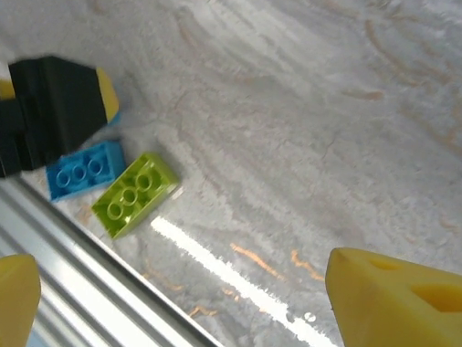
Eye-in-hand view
<question>Direction check: does moving the metal rail at pixel (58, 274) to the green brick at pixel (134, 194) mean going left or right in the image?</question>
<answer>right</answer>
<question>The metal rail at pixel (58, 274) doesn't move. Which direction in the frame, up or down, does the green brick at pixel (134, 194) have to travel to reach it?</question>
<answer>down</answer>
<question>Would the fingertips stop short of the metal rail at pixel (58, 274) with the gripper advancing 10 inches? True or false?</question>
<answer>false</answer>
